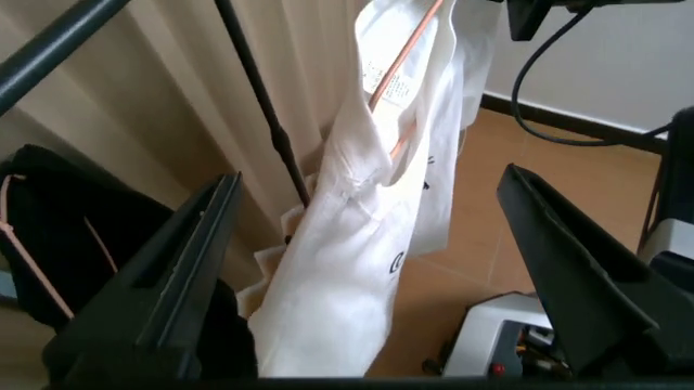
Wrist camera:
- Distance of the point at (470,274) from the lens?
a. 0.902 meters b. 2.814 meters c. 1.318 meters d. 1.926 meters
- c. 1.318 meters
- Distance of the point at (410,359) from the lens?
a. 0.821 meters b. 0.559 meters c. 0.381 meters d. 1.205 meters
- d. 1.205 meters
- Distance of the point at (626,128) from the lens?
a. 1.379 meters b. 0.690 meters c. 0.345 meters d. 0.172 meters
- a. 1.379 meters
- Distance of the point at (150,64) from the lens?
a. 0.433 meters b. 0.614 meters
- b. 0.614 meters
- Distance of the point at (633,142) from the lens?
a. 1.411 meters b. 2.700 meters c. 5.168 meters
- a. 1.411 meters
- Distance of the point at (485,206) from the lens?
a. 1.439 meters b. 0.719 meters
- a. 1.439 meters
